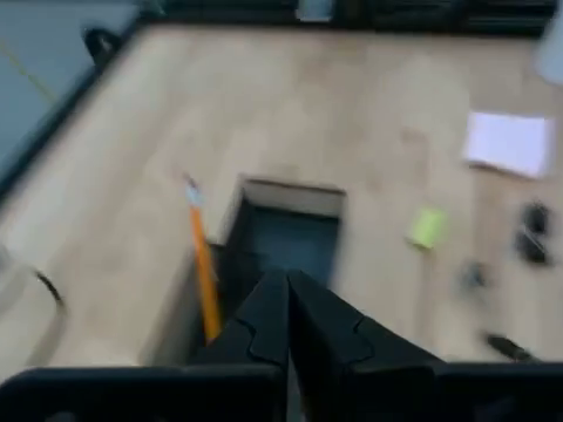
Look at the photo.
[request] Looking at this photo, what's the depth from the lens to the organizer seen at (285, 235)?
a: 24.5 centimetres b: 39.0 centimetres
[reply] b: 39.0 centimetres
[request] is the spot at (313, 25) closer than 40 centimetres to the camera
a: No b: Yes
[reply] a: No
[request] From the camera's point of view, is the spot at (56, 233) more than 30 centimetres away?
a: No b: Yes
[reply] b: Yes
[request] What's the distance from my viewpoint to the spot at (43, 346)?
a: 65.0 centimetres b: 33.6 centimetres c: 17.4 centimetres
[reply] b: 33.6 centimetres
